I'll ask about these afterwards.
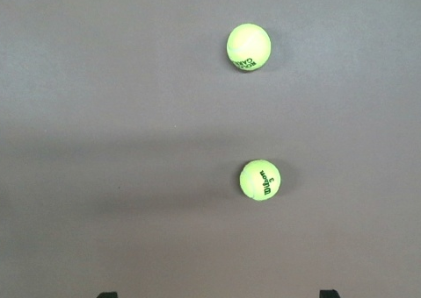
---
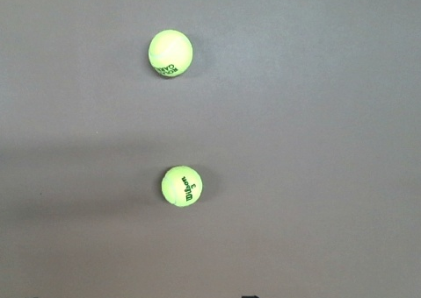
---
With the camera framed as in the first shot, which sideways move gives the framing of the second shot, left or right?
Right
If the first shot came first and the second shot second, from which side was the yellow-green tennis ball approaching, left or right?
Right
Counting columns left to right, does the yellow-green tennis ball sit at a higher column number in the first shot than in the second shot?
Yes
